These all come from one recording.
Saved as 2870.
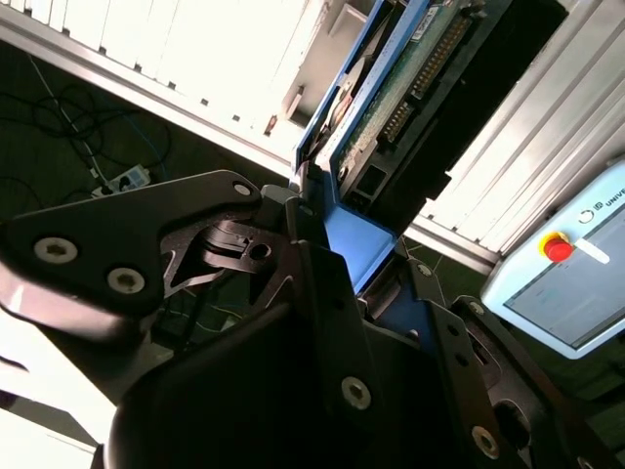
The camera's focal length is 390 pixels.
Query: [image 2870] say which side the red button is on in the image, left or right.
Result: Right
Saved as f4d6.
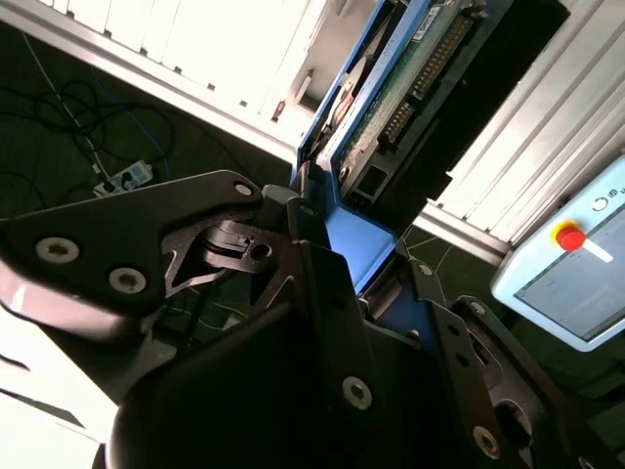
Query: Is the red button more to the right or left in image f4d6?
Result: Right
